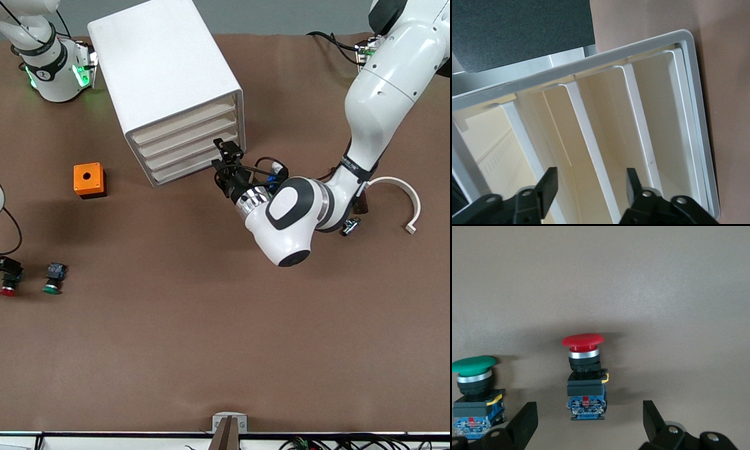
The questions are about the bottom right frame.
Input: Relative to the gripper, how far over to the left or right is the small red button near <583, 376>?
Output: 0.007 m to the left
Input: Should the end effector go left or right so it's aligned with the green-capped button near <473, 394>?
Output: Left
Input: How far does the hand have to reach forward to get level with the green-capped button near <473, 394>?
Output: 0.015 m
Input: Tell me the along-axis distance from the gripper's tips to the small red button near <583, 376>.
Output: 0.014 m
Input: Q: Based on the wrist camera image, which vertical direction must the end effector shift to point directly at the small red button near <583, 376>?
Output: Up
